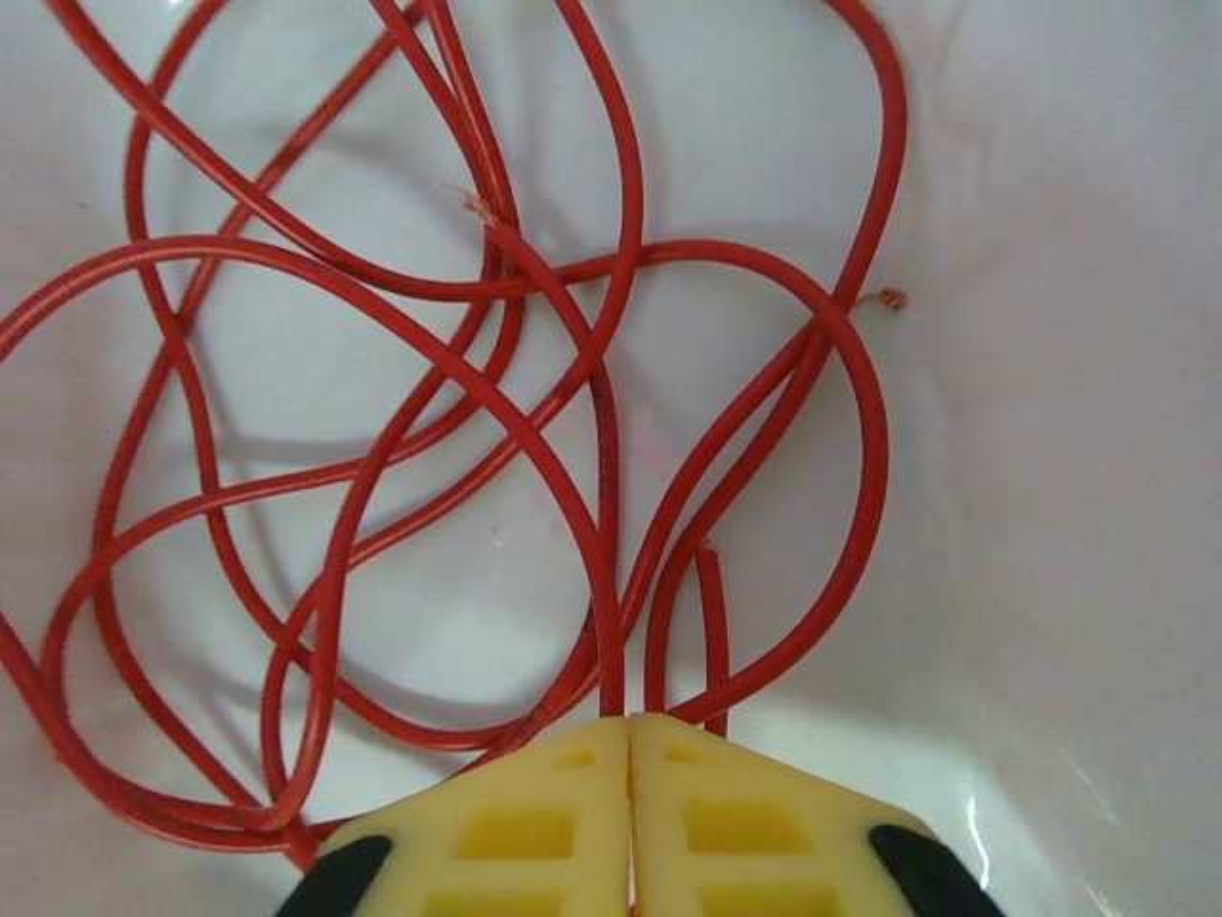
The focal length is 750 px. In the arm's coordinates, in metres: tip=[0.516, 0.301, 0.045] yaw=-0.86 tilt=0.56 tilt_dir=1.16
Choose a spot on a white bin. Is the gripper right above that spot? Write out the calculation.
White bin: at (1016, 679)
Spot straight below the gripper: (661, 713)
Offset right in the picture ≈ 0.050 m
Offset up in the picture ≈ 0.004 m
Picture right, in the arm's axes = (cos(yaw), sin(yaw)) = (cos(-0.86), sin(-0.86)) = (0.652, -0.758)
Picture up, in the arm's axes = (-sin(yaw), cos(yaw)) = (0.758, 0.652)
Move = offset right × picture right + offset up × picture up = 0.050 × (0.652, -0.758) + 0.004 × (0.758, 0.652) = (0.036, -0.035) m
New position = tip + move = (0.516, 0.301) + (0.036, -0.035) = (0.552, 0.266) m
Length of the move = √(0.036² + (-0.035)²) = 0.050 m
Lined up (within 0.02 m)? 0.050 ≥ 0.02, so no
